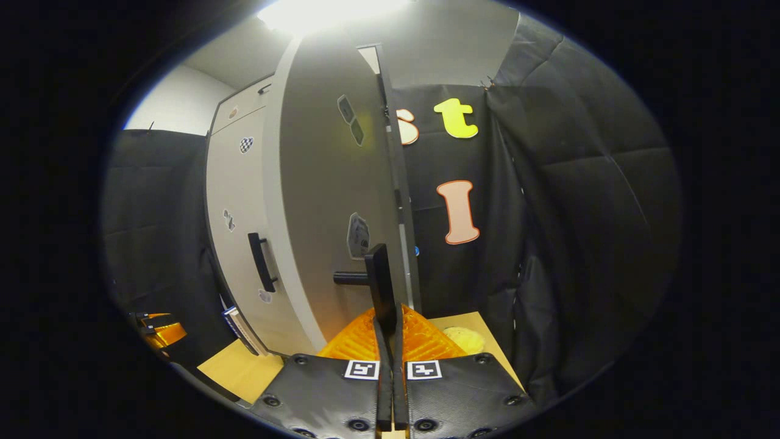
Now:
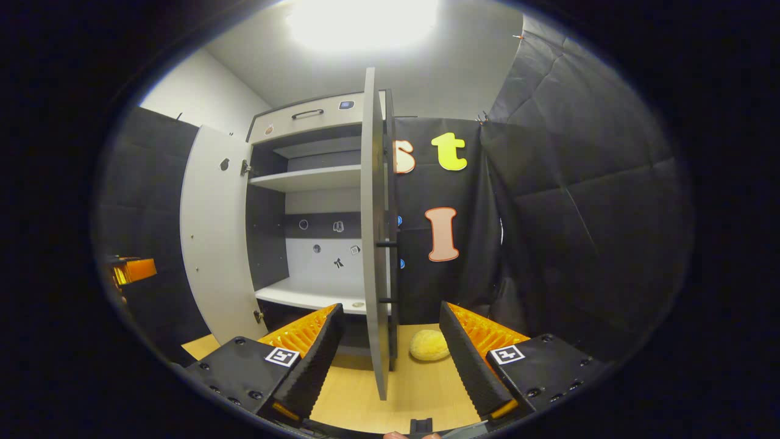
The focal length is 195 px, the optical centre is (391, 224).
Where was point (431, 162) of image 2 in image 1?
[436, 131]
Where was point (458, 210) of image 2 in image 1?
[474, 183]
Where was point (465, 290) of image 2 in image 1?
[489, 274]
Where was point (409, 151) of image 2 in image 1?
[410, 120]
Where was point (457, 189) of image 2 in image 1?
[471, 160]
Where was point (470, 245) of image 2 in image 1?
[490, 223]
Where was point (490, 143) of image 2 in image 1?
[501, 108]
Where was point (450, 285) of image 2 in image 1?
[472, 270]
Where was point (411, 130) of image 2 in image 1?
[408, 98]
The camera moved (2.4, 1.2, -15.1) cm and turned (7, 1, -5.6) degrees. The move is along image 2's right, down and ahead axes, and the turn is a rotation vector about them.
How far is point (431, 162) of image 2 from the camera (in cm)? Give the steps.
Match in image 1: (436, 131)
Lens distortion: too large to triangulate
Depth by eye ~ 102.1 cm
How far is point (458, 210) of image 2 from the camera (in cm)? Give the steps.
Match in image 1: (474, 183)
Lens distortion: too large to triangulate
Depth by eye ~ 100.3 cm
